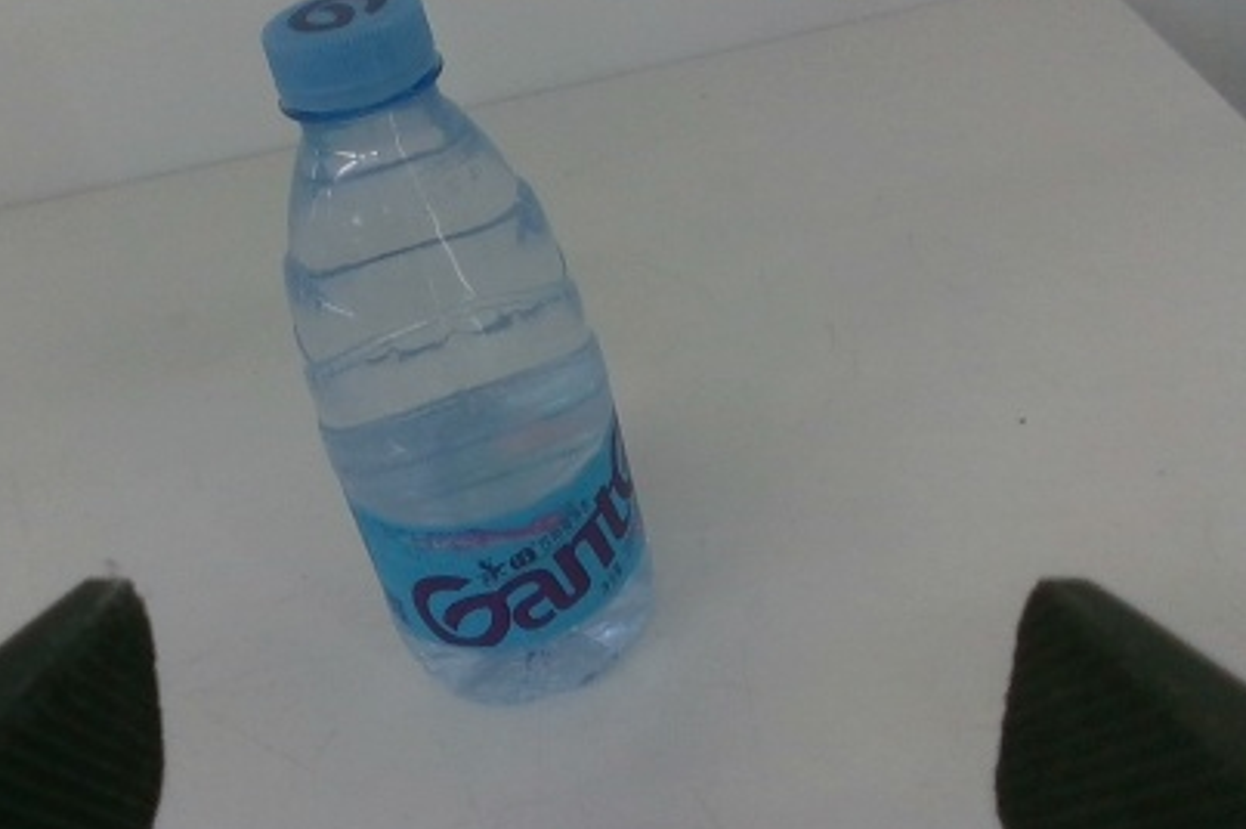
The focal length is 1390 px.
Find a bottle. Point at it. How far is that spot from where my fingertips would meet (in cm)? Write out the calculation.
Where the fingertips would meet: at (573, 696), depth ≈ 11.9 cm
Bottle: at (459, 375), depth ≈ 28.3 cm
Ahead = object depth − fingertip depth = 28.3 − 11.9 = 16.4 cm
Right of the fingertips ≈ -1.3 cm
Down from the fingertips ≈ -2.1 cm
Total distance = √(ahead² + right² + down²) = √(16.4² + (-1.3)² + (-2.1)²) = 16.6 cm
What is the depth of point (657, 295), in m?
0.468
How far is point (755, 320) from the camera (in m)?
0.442
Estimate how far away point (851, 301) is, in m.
0.440
